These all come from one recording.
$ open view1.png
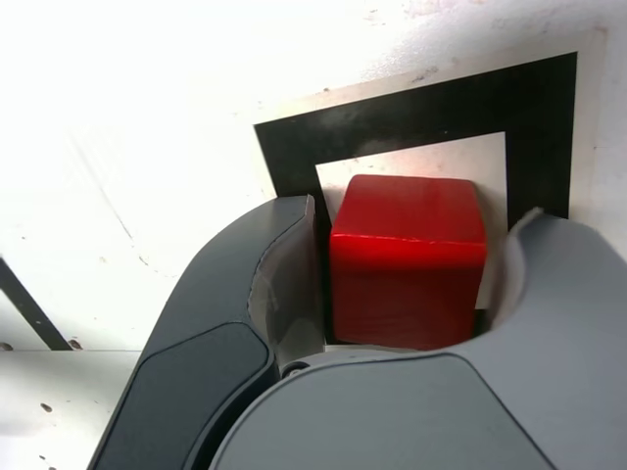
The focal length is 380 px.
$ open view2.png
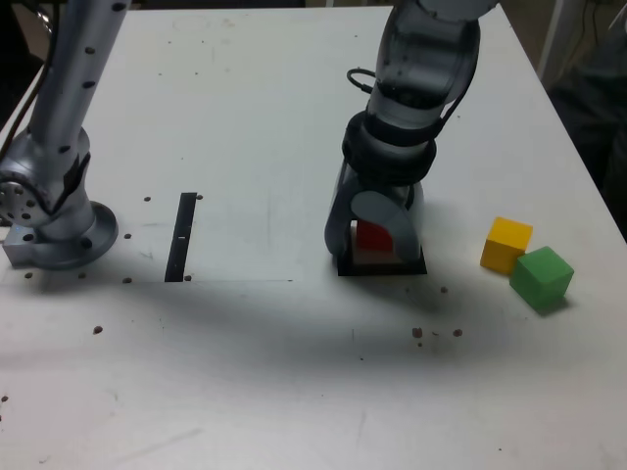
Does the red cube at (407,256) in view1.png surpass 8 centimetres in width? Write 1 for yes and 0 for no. 0
